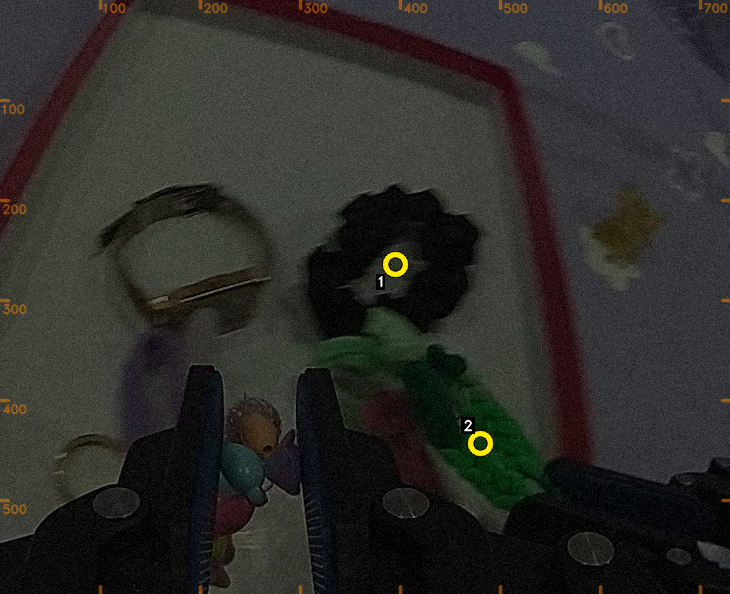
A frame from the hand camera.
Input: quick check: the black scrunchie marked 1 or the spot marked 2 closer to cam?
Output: spot marked 2
